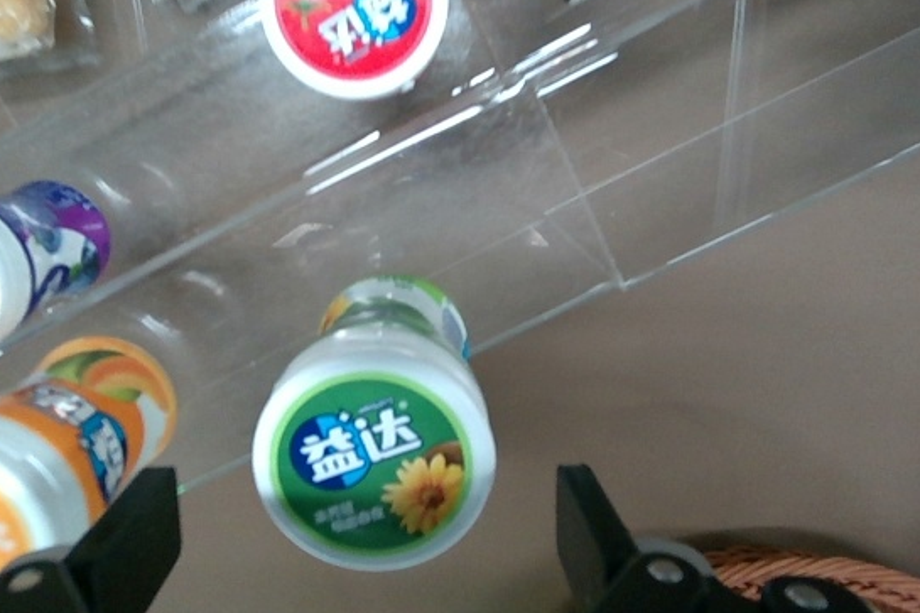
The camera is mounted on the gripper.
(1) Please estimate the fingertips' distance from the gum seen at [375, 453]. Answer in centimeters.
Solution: About 1.3cm.
